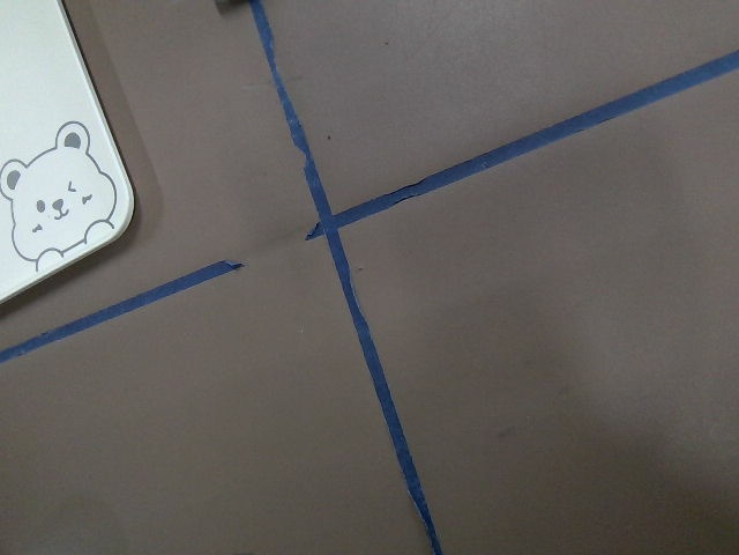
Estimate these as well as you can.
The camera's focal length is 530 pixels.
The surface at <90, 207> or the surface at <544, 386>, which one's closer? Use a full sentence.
Of the surface at <544, 386> and the surface at <90, 207>, nearest the camera position is the surface at <544, 386>.
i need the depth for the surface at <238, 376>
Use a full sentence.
The surface at <238, 376> appears at a camera distance of 398 mm.
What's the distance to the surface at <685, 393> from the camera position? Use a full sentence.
The distance between the lens and the surface at <685, 393> is 318 mm.
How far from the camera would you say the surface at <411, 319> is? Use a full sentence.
The estimated depth of the surface at <411, 319> from the camera is 362 mm.
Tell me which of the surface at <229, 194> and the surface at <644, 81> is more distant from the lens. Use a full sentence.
When the surface at <229, 194> and the surface at <644, 81> are compared by camera distance, the farther is the surface at <229, 194>.
